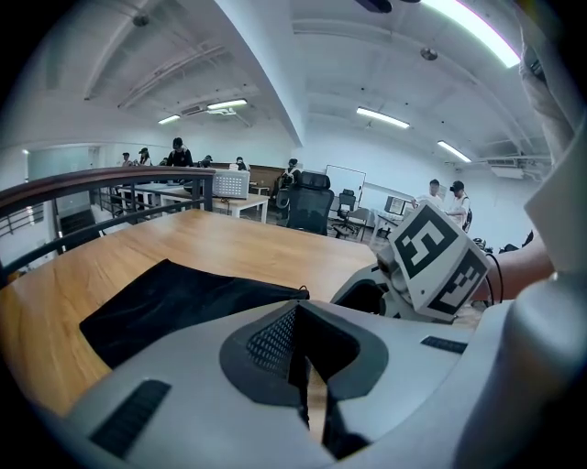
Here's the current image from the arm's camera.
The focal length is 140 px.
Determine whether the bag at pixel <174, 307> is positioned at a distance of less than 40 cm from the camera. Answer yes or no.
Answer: Yes
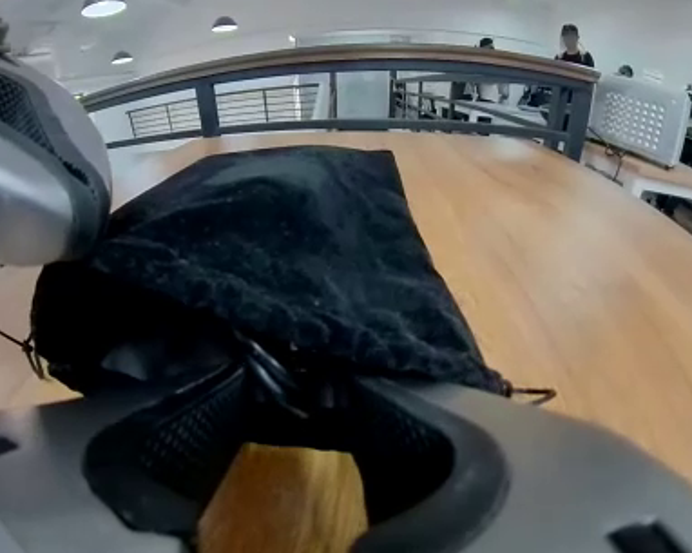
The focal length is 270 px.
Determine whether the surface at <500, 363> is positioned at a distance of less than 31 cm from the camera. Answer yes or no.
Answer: Yes
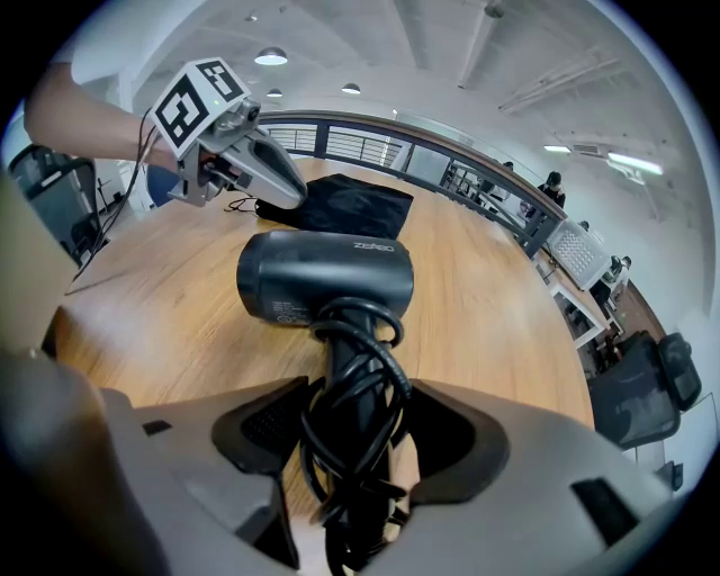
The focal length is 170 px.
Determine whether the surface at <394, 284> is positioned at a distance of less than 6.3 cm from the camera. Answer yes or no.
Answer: No
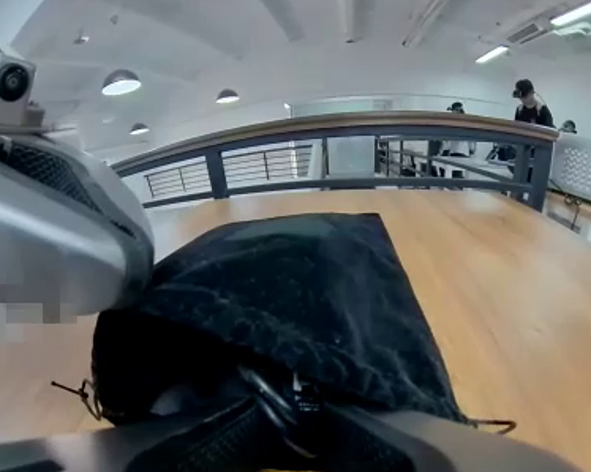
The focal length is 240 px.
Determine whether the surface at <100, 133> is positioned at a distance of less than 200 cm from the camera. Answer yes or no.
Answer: No
